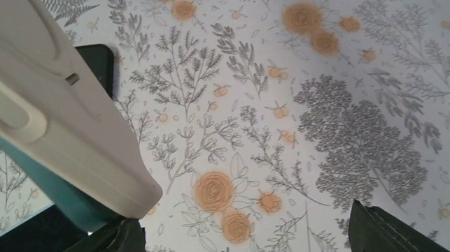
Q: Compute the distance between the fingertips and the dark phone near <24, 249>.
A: 293 mm.
